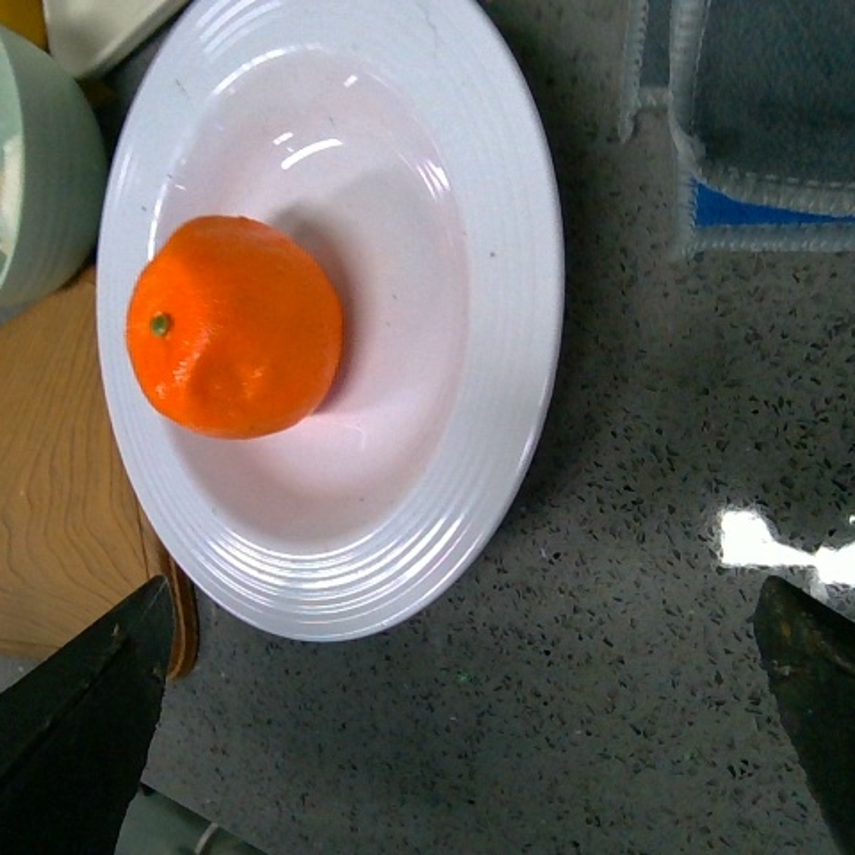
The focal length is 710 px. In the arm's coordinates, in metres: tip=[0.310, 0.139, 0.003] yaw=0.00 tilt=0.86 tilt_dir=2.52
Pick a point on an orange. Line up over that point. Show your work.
Orange: at (234, 325)
Spot straight below the gripper: (709, 510)
Offset right in the picture ≈ -0.122 m
Offset up in the picture ≈ 0.047 m
Picture right, in the arm's axes = (cos(yaw), sin(yaw)) = (cos(0.00), sin(0.00)) = (1.000, 0.000)
Picture up, in the arm's axes = (-sin(yaw), cos(yaw)) = (0.000, 1.000)
Move = offset right · picture right + offset up · picture up = -0.122 · (1.000, 0.000) + 0.047 · (0.000, 1.000) = (-0.122, 0.047) m
Target = tip + move = (0.310, 0.139) + (-0.122, 0.047) = (0.188, 0.186) m
Length of the move = √((-0.122)² + 0.047²) = 0.131 m
Already lined up (within 0.02 m)? 0.131 ≥ 0.02, so no
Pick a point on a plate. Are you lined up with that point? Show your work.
Plate: at (364, 125)
Spot straight below the gripper: (709, 510)
Offset right in the picture ≈ -0.107 m
Offset up in the picture ≈ 0.114 m
Picture right, in the arm's axes = (cos(yaw), sin(yaw)) = (cos(0.00), sin(0.00)) = (1.000, 0.000)
Picture up, in the arm's axes = (-sin(yaw), cos(yaw)) = (0.000, 1.000)
Move = offset right · picture right + offset up · picture up = -0.107 · (1.000, 0.000) + 0.114 · (0.000, 1.000) = (-0.107, 0.114) m
Target = tip + move = (0.310, 0.139) + (-0.107, 0.114) = (0.203, 0.253) m
Length of the move = √((-0.107)² + 0.114²) = 0.156 m
Lined up (within 0.02 m)? 0.156 ≥ 0.02, so no
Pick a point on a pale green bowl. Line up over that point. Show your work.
Pale green bowl: at (40, 97)
Spot straight below the gripper: (709, 510)
Offset right in the picture ≈ -0.268 m
Offset up in the picture ≈ 0.154 m
Picture right, in the arm's axes = (cos(yaw), sin(yaw)) = (cos(0.00), sin(0.00)) = (1.000, 0.000)
Picture up, in the arm's axes = (-sin(yaw), cos(yaw)) = (0.000, 1.000)
Move = offset right · picture right + offset up · picture up = -0.268 · (1.000, 0.000) + 0.154 · (0.000, 1.000) = (-0.268, 0.154) m
Target = tip + move = (0.310, 0.139) + (-0.268, 0.154) = (0.042, 0.293) m
Length of the move = √((-0.268)² + 0.154²) = 0.309 m
Already lined up (within 0.02 m)? 0.309 ≥ 0.02, so no
